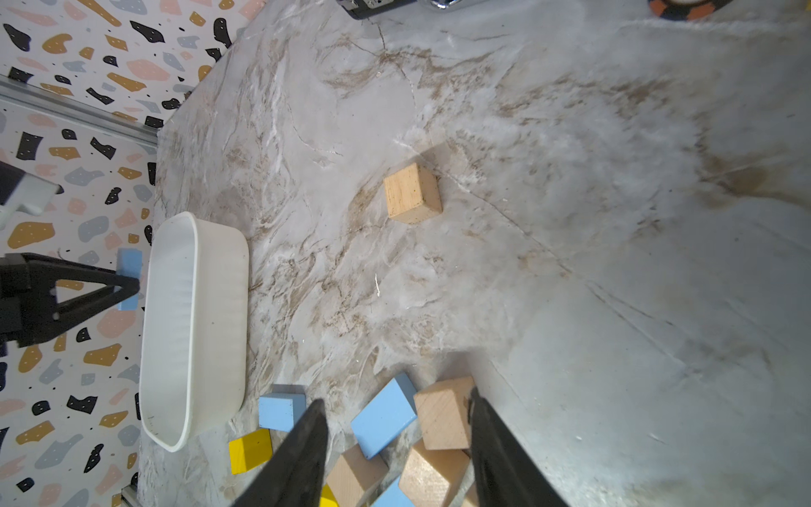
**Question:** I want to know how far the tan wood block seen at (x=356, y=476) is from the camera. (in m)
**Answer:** 0.202 m

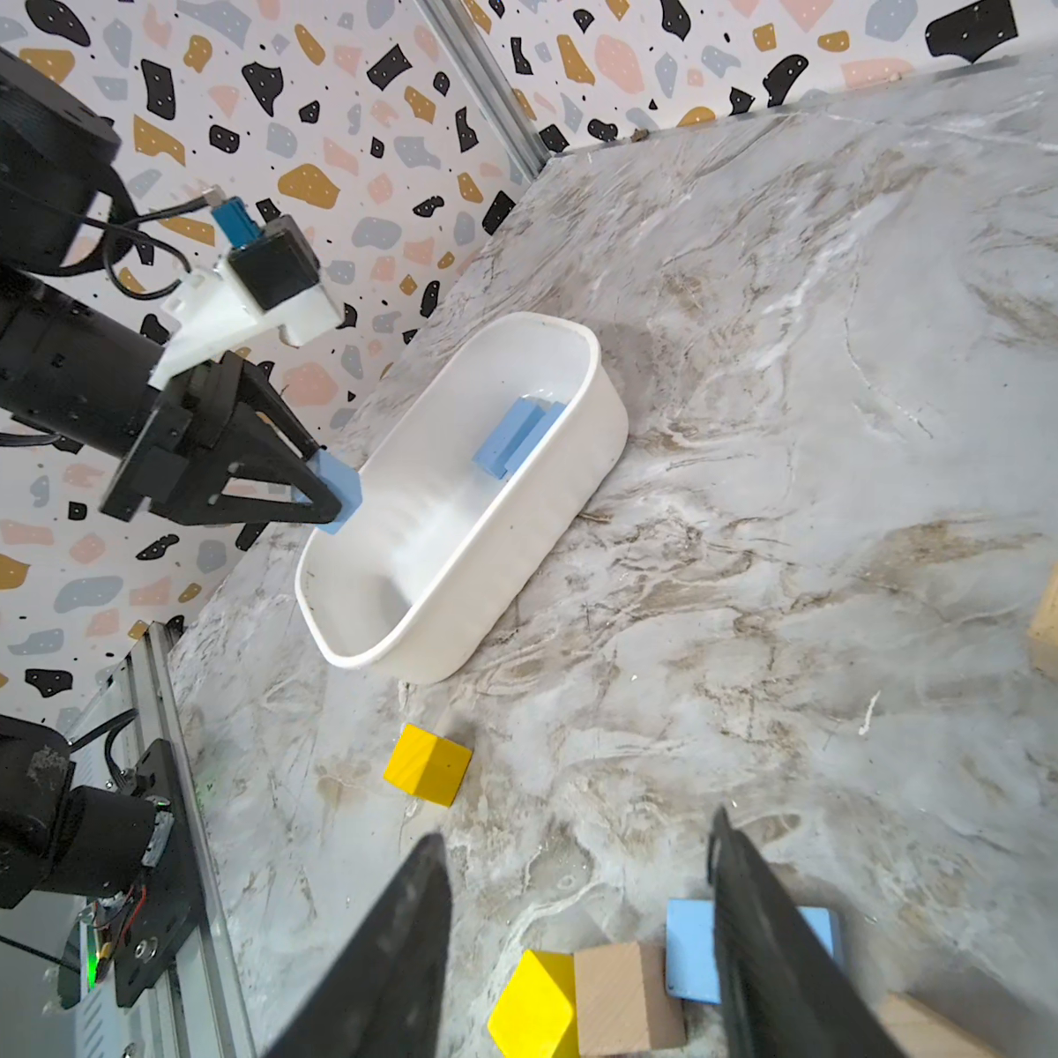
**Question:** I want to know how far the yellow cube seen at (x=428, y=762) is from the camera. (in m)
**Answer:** 0.313 m

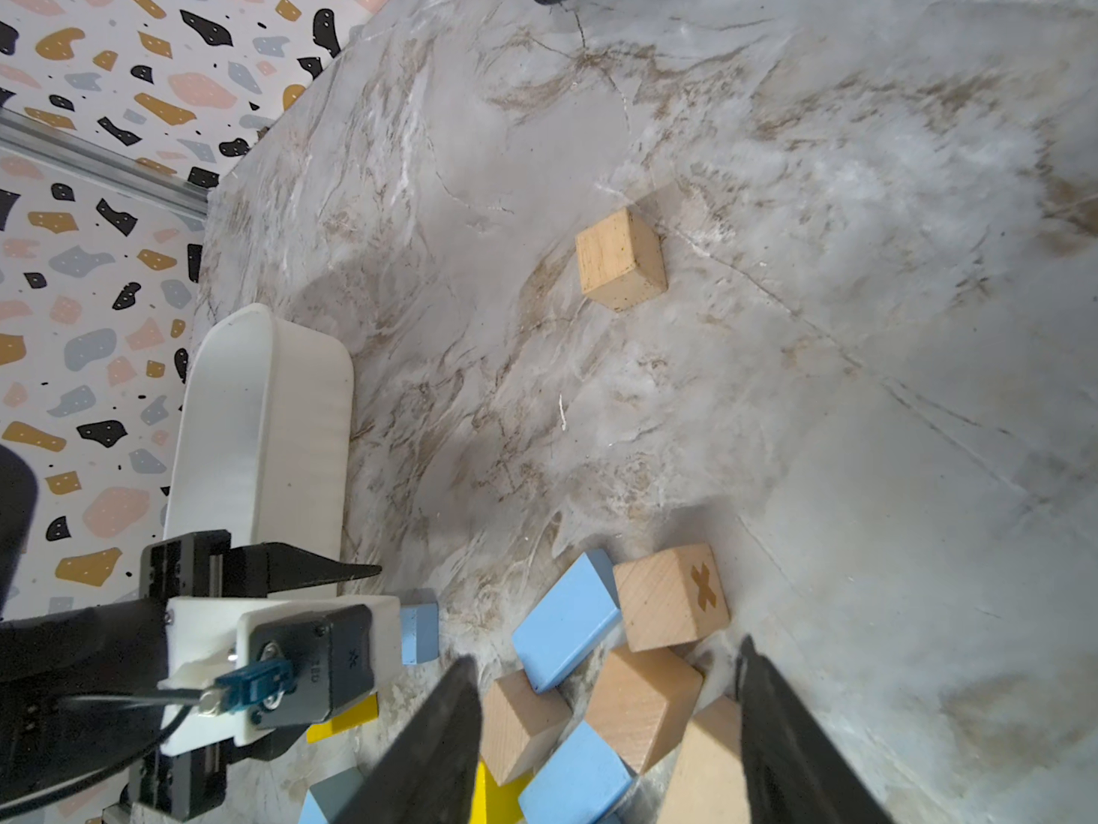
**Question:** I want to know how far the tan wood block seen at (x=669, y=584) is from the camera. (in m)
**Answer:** 0.183 m

